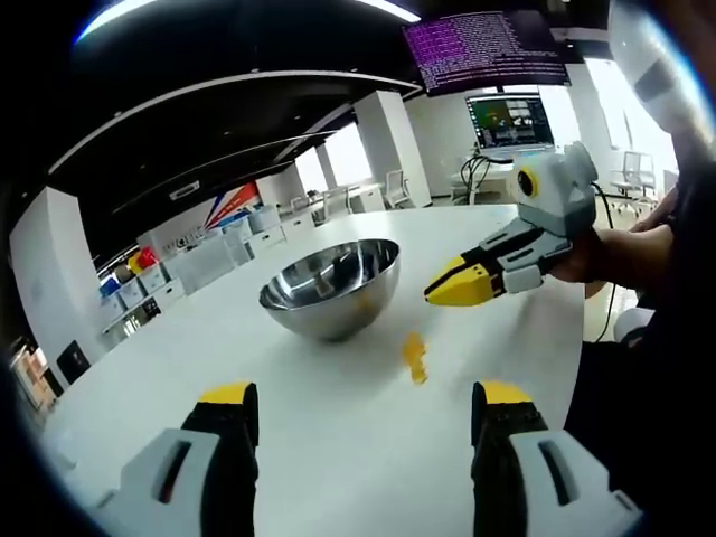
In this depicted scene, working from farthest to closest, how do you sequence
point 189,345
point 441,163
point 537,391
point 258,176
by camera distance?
point 258,176 → point 441,163 → point 189,345 → point 537,391

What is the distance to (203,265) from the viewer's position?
153.8 cm

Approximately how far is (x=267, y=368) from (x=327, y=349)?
0.300ft

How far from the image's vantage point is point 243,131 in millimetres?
3393

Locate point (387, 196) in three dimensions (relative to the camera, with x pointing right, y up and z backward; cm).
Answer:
(33.7, 119.4, -352.8)

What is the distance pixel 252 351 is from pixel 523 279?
0.38 meters

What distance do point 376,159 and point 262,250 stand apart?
3056mm

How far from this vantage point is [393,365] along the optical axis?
24.3cm

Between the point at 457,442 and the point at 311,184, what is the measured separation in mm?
6702

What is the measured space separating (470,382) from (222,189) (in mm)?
8006

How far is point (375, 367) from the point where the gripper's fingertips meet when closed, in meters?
0.14

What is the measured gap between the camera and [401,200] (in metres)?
3.71

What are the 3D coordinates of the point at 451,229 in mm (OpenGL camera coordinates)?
(230, 117, -601)

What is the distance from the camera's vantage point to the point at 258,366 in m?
0.30

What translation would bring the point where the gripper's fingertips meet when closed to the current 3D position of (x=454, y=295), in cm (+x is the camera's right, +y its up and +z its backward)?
(7.4, 3.2, -5.7)

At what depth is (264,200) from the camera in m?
6.24

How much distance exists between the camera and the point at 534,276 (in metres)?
0.15

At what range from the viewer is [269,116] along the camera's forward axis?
3314 millimetres

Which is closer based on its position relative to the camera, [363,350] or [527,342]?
[527,342]

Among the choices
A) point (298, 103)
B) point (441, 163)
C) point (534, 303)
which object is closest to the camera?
point (534, 303)

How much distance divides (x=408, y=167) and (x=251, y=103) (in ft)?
9.71

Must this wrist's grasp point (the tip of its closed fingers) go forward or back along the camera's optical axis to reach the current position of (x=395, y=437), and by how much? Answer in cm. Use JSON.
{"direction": "forward", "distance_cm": 3.7}

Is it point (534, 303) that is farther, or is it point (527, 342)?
point (534, 303)

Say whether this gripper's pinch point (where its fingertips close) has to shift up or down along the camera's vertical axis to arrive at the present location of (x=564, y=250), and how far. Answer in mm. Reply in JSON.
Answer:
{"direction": "up", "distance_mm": 69}

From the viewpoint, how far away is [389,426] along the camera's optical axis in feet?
0.57

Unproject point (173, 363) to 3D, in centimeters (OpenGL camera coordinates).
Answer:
(-41.7, -19.4, -36.0)

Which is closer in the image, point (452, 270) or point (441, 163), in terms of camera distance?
point (452, 270)
